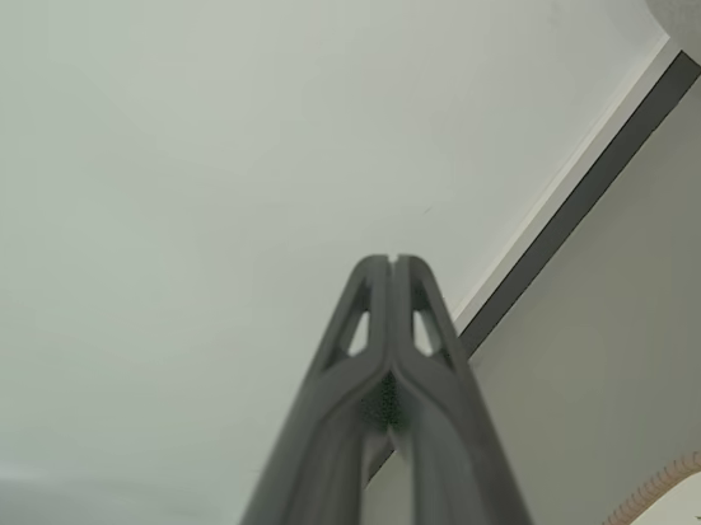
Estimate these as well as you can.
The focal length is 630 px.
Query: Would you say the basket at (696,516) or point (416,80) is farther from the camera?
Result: Point (416,80).
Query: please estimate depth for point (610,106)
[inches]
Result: About 28.4 inches.
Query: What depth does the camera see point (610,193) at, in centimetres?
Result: About 78.4 centimetres.
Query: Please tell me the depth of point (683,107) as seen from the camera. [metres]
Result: About 0.715 metres.
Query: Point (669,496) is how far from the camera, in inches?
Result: About 16.6 inches.
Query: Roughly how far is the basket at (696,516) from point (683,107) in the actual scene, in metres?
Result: About 0.491 metres.
